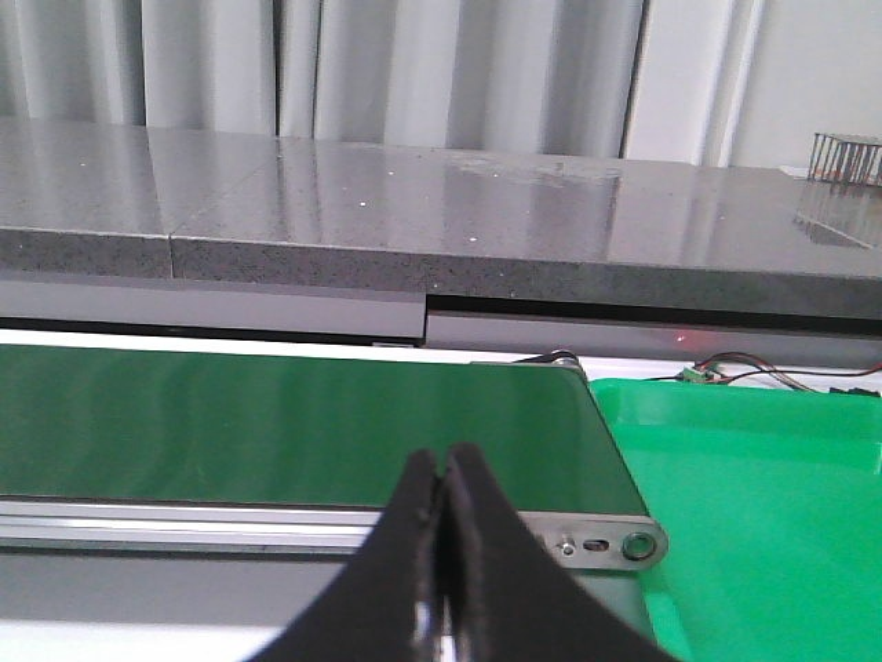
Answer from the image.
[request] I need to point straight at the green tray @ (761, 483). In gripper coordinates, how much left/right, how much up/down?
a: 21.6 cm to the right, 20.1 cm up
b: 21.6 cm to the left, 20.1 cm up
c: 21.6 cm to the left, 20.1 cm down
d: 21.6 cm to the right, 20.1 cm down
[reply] d
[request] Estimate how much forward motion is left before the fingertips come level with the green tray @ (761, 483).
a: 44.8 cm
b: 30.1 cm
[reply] b
